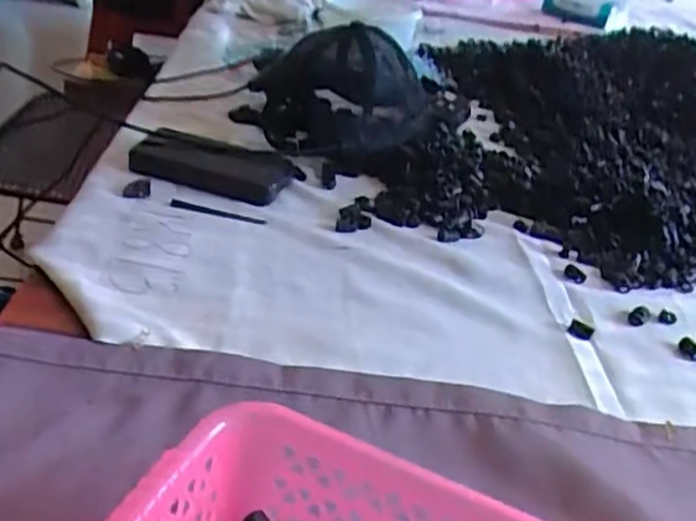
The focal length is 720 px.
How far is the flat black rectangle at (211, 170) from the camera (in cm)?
74.8
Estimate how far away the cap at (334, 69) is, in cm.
85.4
